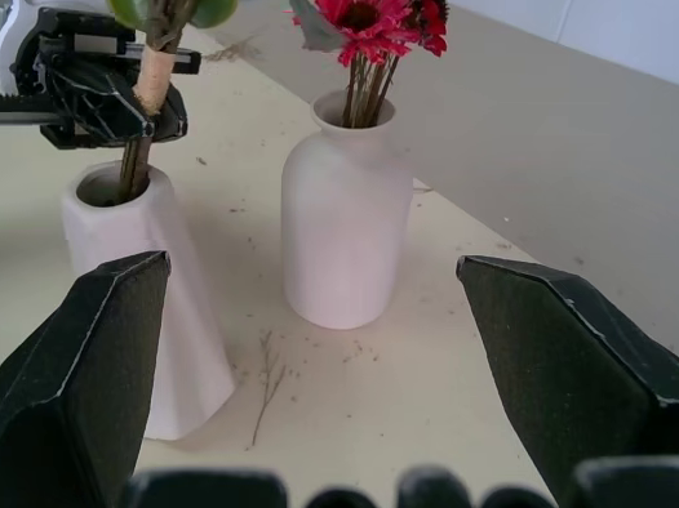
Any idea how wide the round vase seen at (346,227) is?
0.074 meters, roughly.
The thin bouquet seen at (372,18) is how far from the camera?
0.242 meters or so.
